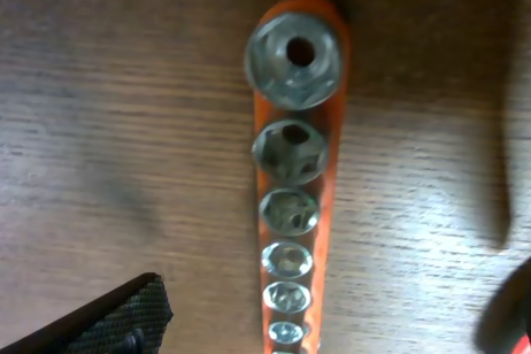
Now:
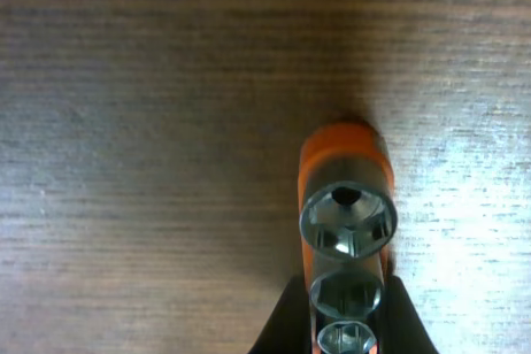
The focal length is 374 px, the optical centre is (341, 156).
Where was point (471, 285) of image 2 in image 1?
[423, 204]
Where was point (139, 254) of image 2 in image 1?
[93, 141]
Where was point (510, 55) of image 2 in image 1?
out of view
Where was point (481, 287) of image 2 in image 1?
[432, 208]
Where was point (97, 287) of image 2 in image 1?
[51, 176]
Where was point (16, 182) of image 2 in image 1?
out of view
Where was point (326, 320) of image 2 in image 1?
on the gripper
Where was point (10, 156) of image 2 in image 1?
out of view
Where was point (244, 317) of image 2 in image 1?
[196, 223]
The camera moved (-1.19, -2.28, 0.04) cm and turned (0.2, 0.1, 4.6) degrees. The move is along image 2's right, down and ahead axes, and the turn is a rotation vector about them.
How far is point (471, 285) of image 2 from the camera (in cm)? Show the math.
Match in image 1: (423, 204)
Lens distortion: small
Without the rotation = (423, 204) rotated by (-0.2, -0.1, -4.6) degrees = (426, 199)
Shift in y = 199 - 285 = -86 px
Pixels from centre = 199 - 156 = 43 px
Depth = (focal length · move down - pixels from centre · move ahead) / shift = (374 · (-2.28) - 43 · 0.04) / (-86) = (-852.72 - 1.72) / (-86) = -854.44 / (-86) = 9.9 cm
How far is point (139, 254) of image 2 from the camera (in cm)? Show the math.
Match in image 1: (93, 141)
Lens distortion: small
Without the rotation = (93, 141) rotated by (-0.2, -0.1, -4.6) degrees = (92, 162)
Shift in y = 162 - 254 = -92 px
Pixels from centre = 162 - 156 = 6 px
Depth = (focal length · move down - pixels from centre · move ahead) / shift = (374 · (-2.28) - 6 · 0.04) / (-92) = (-852.72 - 0.24) / (-92) = -852.96 / (-92) = 9.3 cm
